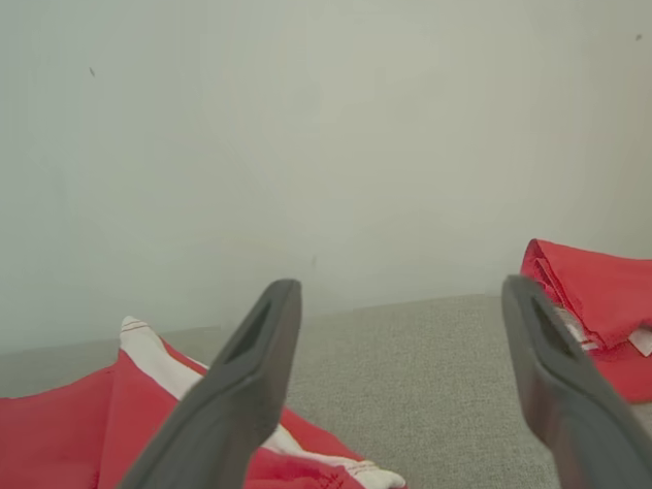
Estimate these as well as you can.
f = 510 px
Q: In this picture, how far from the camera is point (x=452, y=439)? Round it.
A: approximately 27 cm
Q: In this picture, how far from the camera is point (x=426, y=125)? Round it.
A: approximately 57 cm
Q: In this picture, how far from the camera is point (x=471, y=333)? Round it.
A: approximately 38 cm
